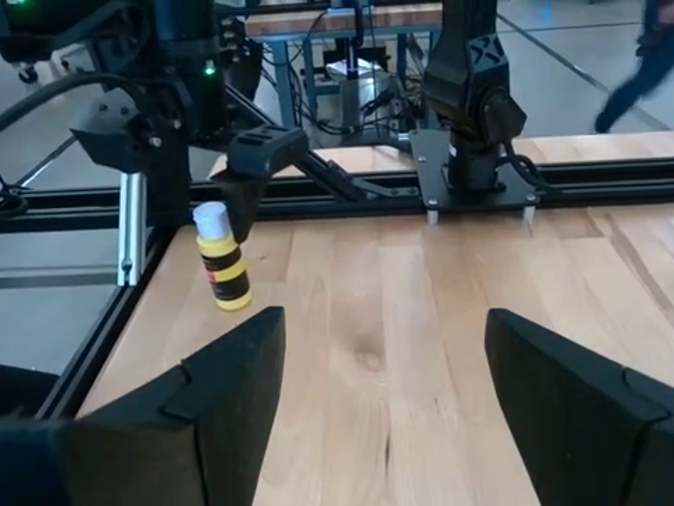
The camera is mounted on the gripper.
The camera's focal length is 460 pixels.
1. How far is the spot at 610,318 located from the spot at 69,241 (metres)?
2.195 metres
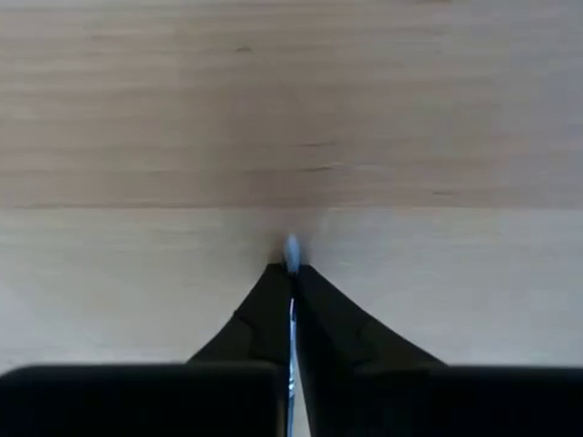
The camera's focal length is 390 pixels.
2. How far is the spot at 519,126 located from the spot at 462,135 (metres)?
0.012 metres
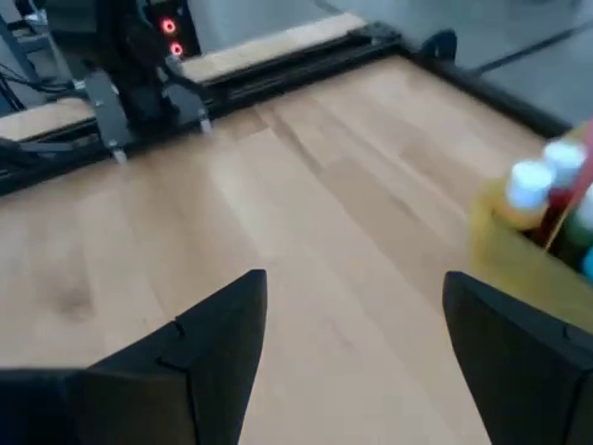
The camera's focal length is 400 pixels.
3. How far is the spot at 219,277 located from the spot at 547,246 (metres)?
0.259 metres
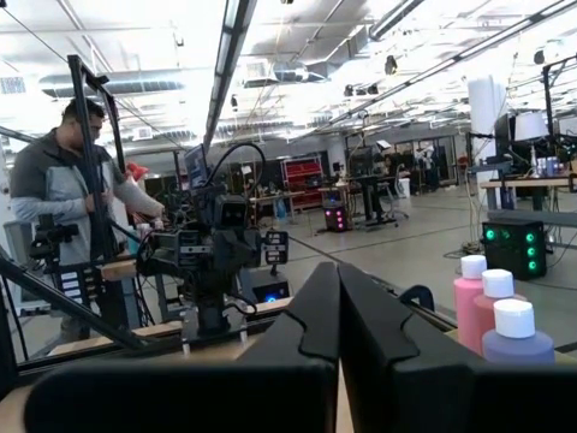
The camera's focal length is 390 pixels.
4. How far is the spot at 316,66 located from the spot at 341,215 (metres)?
2.368 metres
